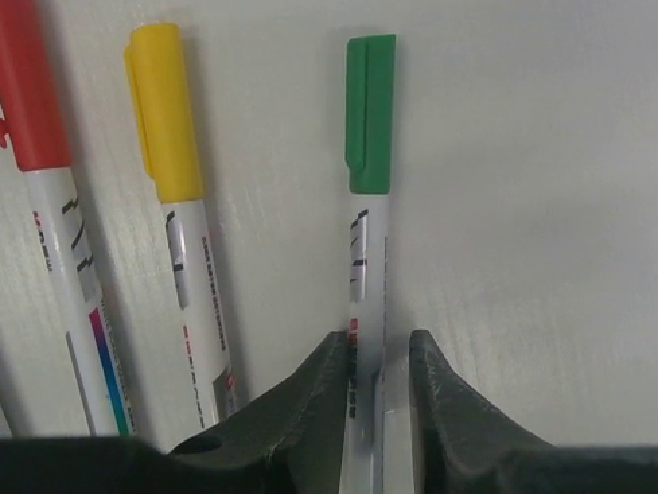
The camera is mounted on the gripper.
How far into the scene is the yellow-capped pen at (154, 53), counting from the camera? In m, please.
0.122 m.
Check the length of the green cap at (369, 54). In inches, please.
1.5 in.
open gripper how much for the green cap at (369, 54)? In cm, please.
1.2 cm.
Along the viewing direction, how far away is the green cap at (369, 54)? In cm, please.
13.0 cm.
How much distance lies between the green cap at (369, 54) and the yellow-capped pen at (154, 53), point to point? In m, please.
0.051 m.
